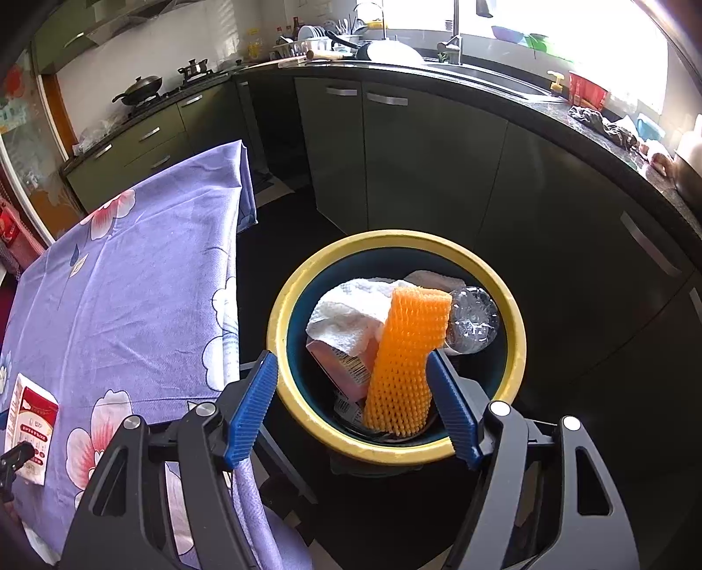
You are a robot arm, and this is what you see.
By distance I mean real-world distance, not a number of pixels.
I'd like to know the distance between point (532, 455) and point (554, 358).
~62.5 cm

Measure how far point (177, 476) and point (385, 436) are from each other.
roughly 19.1 cm

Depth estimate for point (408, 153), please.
The camera is 58.6 cm from point (408, 153).

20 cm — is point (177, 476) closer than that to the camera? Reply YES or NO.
YES.

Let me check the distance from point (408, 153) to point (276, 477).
I get 90.0 cm.

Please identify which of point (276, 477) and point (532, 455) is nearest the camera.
Point (532, 455).

